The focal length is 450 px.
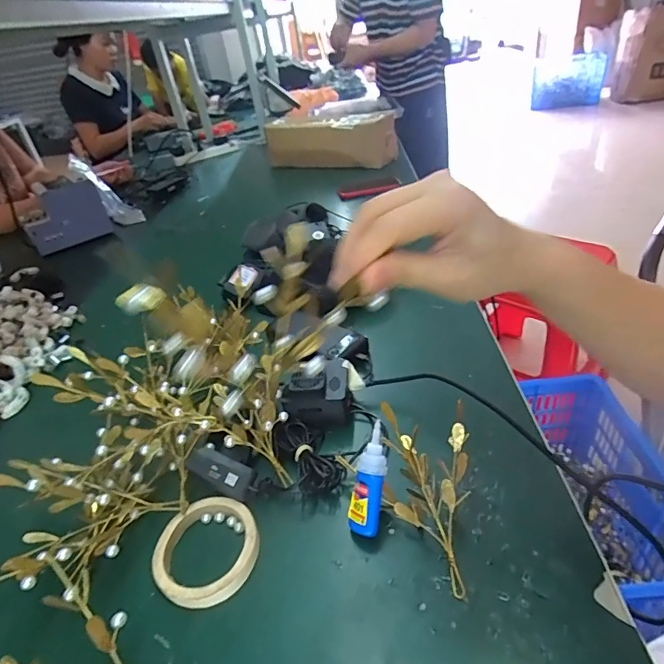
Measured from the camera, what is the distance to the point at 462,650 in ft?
1.12

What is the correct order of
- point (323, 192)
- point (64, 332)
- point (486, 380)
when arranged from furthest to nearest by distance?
point (323, 192)
point (64, 332)
point (486, 380)

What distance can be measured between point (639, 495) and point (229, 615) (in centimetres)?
84.7

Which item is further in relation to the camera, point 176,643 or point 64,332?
point 64,332

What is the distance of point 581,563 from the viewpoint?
37.9 cm

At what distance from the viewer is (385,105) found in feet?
5.09

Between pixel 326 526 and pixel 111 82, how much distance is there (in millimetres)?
2291

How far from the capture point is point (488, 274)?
0.26m

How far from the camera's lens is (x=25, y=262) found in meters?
1.23

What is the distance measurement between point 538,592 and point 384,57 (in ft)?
6.36

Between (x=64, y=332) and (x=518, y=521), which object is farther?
(x=64, y=332)

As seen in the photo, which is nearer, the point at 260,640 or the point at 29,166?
the point at 260,640

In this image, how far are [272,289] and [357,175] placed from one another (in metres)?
1.11

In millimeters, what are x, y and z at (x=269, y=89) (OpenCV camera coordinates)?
(-204, -788, 1459)

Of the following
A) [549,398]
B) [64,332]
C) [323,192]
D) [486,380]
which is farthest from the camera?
[323,192]

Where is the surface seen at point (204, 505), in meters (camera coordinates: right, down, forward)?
(-0.131, 0.178, 0.461)

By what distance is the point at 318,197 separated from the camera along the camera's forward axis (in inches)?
56.25

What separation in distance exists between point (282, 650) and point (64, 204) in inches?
42.60

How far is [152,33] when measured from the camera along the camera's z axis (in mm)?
1539

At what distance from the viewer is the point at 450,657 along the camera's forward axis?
338mm

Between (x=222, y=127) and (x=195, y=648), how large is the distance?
1963mm

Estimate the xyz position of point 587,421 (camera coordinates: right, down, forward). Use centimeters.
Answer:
(58.5, 20.6, 102.8)

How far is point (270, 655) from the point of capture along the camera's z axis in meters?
0.36
